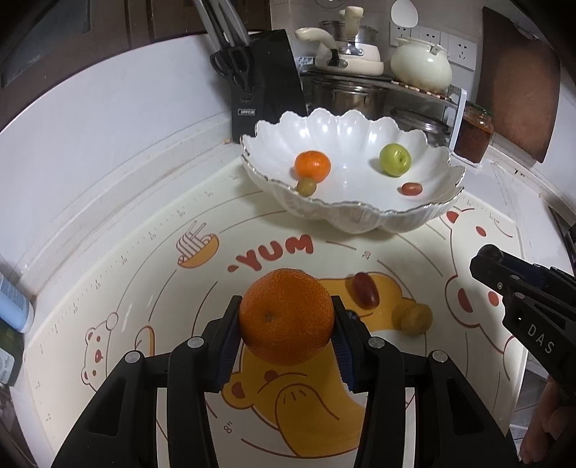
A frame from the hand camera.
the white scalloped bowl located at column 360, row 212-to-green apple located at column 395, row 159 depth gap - 10.8 cm
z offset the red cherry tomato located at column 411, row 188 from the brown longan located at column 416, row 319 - 10.7 cm
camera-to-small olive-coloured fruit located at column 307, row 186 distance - 25.2 cm
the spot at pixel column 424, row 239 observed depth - 22.0 cm
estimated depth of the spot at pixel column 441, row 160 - 24.2 cm
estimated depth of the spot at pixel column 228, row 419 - 11.8 cm
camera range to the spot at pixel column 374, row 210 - 15.3 cm
